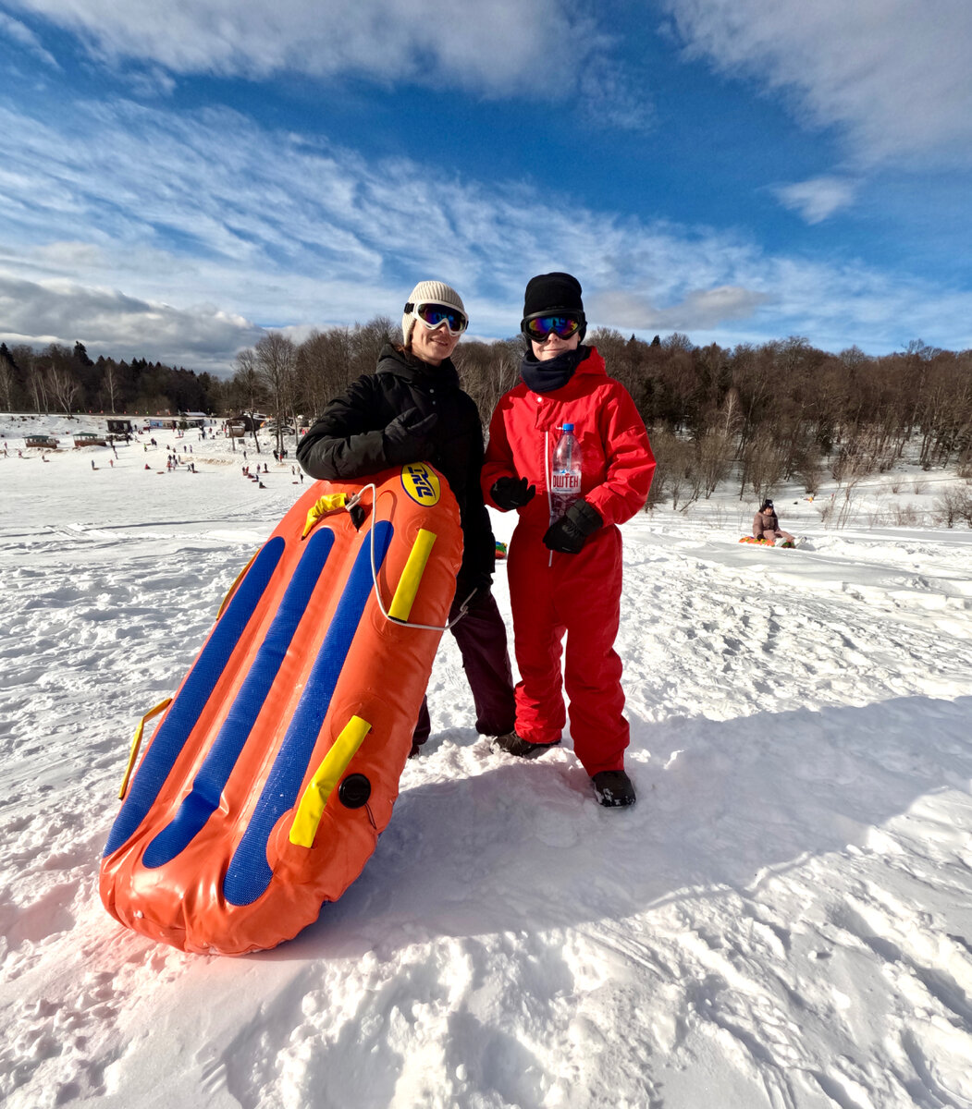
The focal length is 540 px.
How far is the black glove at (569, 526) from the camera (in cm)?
223.2
